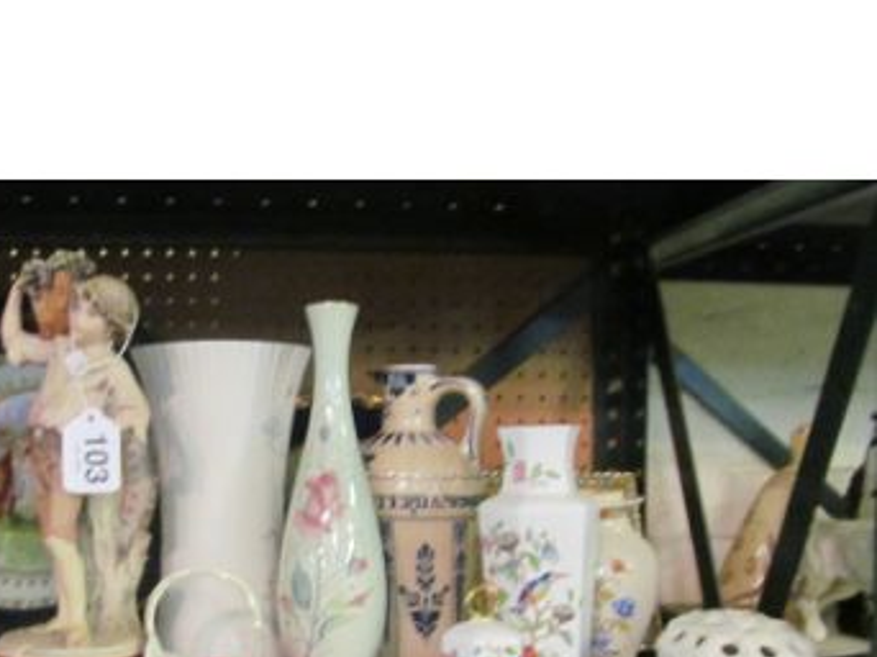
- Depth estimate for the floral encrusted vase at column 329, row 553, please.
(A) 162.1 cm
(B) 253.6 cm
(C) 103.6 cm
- C
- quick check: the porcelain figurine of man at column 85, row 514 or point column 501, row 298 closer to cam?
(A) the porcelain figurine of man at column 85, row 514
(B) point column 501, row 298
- A
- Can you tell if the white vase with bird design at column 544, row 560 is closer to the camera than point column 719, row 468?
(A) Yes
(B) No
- A
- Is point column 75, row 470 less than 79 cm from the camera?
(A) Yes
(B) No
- B
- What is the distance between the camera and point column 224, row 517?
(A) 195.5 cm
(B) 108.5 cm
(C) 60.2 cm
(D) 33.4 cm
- B
